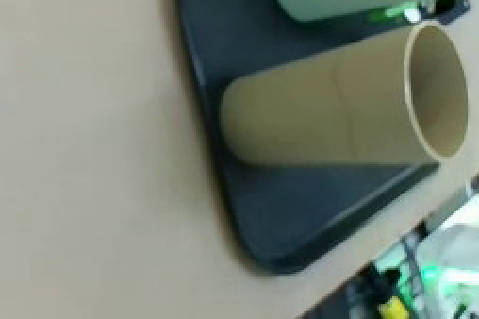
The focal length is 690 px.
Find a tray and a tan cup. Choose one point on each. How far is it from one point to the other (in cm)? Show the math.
Tray: pixel (291, 214), depth ≈ 53.6 cm
Tan cup: pixel (381, 100), depth ≈ 38.4 cm
Gap in the image plane ≈ 9.5 cm
Depth gap = 53.6 − 38.4 = 15.2 cm
Straight-line distance = √(gap in the image plane² + depth gap²) = √(9.5² + 15.2²) = 17.9 cm
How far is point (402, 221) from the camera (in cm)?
65.9
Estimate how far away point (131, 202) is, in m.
0.422
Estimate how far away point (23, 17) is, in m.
0.376
